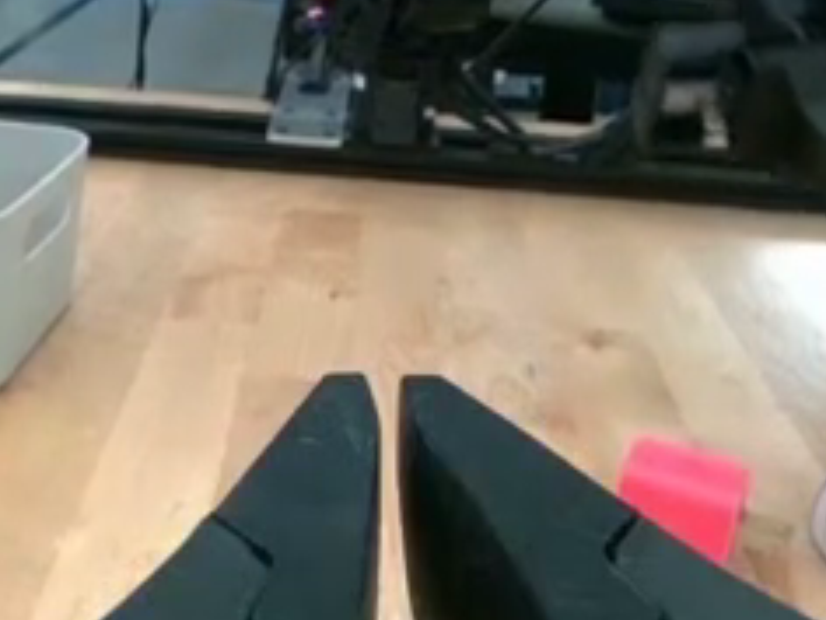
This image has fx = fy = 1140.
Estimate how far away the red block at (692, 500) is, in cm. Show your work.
Actual size ≈ 4.2 cm
Edge pixels: (620, 480), (741, 514)
Size in the image = √((741 - 620)² + (514 - 480)²) = 126 px
Depth = focal length · actual size / size in the image = 1140 · 4.2 / 126 = 38.0 cm
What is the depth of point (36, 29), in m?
3.722
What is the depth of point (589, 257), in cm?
68.0
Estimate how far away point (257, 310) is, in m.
0.591
